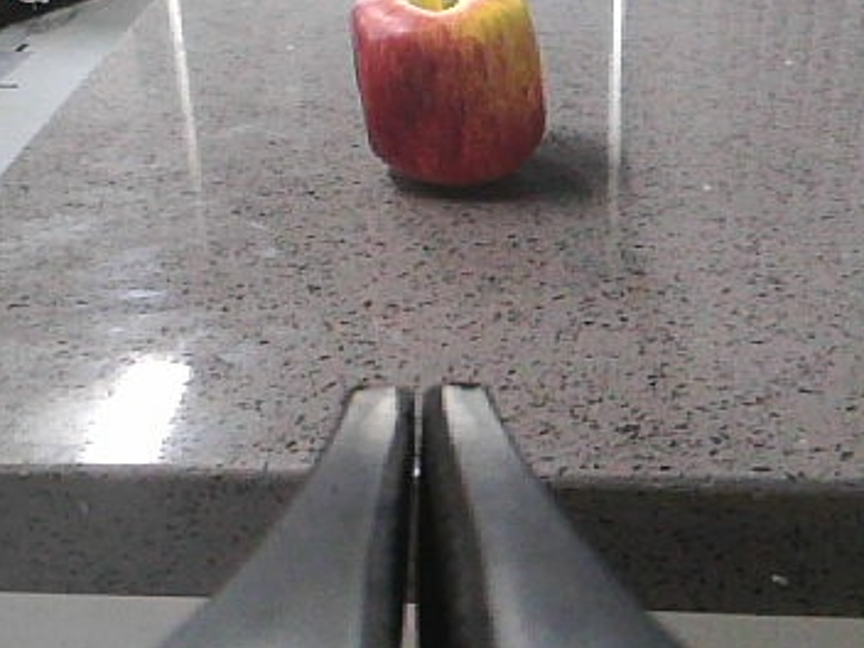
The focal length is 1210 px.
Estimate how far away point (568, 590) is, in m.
0.083
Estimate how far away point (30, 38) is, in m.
3.376
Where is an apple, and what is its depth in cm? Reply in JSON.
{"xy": [450, 82], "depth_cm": 38.8}
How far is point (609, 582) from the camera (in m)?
0.085
